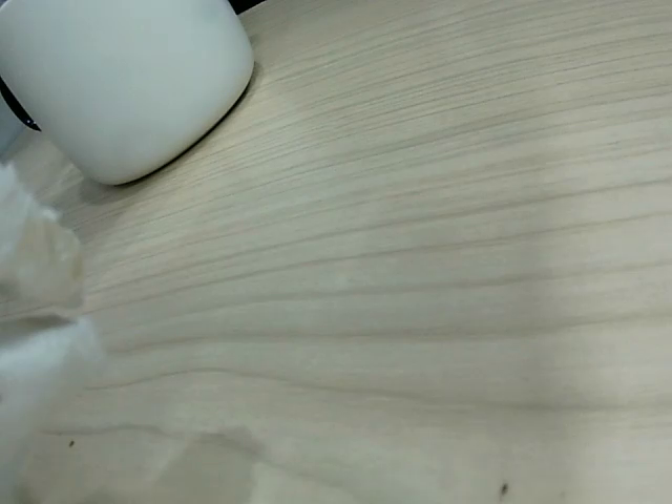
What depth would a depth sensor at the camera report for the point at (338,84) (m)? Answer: About 0.158 m
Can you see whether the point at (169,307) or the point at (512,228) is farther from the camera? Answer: The point at (169,307)
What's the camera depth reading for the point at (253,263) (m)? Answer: About 0.120 m
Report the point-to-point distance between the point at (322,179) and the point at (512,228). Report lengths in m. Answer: About 0.049 m
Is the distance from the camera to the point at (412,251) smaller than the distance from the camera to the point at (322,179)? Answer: Yes
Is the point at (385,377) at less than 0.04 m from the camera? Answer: No
